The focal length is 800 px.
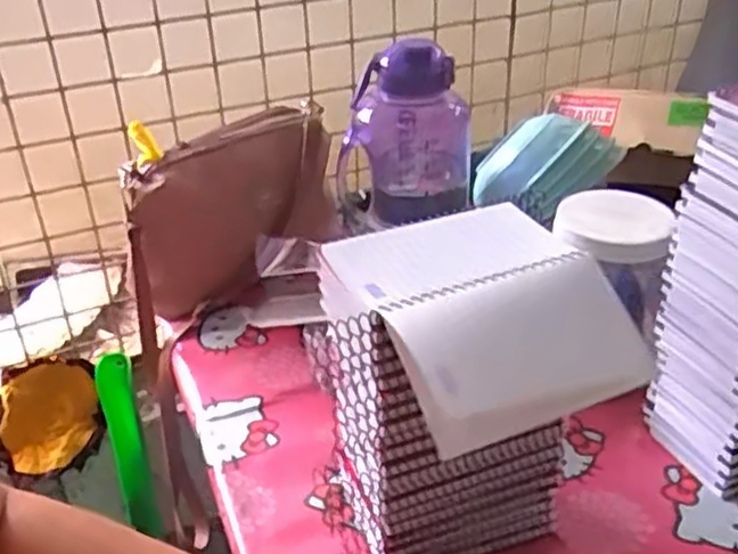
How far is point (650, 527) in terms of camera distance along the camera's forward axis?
58.1cm

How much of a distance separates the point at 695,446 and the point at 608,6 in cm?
65.6

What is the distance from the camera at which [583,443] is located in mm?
654

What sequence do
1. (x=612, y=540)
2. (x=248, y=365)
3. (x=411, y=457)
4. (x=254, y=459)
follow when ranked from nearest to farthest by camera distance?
(x=411, y=457)
(x=612, y=540)
(x=254, y=459)
(x=248, y=365)

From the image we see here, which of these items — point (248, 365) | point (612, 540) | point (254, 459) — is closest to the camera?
point (612, 540)

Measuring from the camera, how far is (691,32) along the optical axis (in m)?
1.116

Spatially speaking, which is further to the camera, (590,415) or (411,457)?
(590,415)

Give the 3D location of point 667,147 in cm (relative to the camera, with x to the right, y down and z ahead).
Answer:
(33.1, -14.3, 89.1)

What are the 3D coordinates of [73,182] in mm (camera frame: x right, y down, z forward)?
(-322, -102, 864)

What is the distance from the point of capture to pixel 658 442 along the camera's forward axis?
0.656 m

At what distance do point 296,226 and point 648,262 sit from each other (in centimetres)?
39.6

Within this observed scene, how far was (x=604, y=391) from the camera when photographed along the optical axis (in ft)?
1.348

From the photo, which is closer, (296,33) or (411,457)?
(411,457)

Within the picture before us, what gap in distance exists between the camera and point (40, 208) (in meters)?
0.862

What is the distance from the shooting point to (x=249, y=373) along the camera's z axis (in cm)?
75.1

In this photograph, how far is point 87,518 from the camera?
38.4 centimetres

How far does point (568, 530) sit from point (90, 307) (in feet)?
2.023

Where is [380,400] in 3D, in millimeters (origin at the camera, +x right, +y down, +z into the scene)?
(7, 70, 450)

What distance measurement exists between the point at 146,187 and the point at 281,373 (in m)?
0.219

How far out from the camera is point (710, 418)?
0.589m

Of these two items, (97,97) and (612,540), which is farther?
(97,97)

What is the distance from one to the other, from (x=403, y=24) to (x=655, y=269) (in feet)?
1.597

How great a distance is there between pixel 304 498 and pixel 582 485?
0.214m
